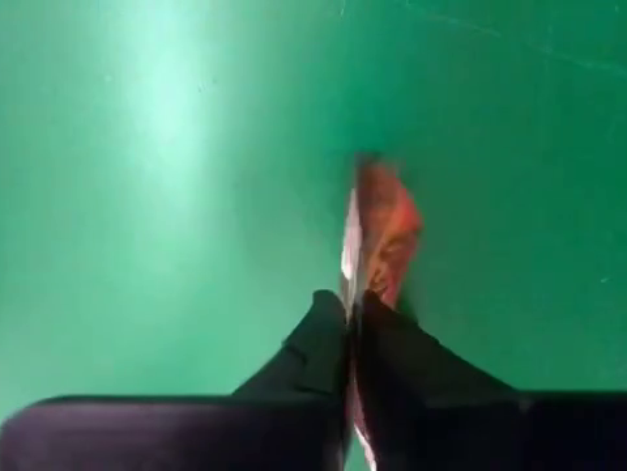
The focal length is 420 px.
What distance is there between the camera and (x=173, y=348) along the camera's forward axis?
0.22 m

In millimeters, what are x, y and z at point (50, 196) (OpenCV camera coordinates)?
(-119, -17, 188)

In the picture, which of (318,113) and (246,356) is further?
(246,356)

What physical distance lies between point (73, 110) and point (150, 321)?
105mm

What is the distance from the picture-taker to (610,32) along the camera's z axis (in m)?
0.17

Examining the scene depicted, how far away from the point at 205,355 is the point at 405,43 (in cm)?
17.6

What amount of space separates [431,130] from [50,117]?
0.535 ft

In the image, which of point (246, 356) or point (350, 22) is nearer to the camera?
point (350, 22)

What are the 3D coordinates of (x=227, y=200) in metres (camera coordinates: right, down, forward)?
(-0.039, -0.016, 0.193)

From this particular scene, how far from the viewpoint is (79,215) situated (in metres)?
0.19

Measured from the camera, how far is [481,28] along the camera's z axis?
6.75 inches

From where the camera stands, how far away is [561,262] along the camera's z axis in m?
0.21

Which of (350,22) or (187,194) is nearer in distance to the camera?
(350,22)

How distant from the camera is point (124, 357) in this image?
0.721 feet

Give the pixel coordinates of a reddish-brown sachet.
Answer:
[382,236]

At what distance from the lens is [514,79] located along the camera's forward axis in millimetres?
179

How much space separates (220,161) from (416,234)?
0.316ft

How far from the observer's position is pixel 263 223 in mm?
197
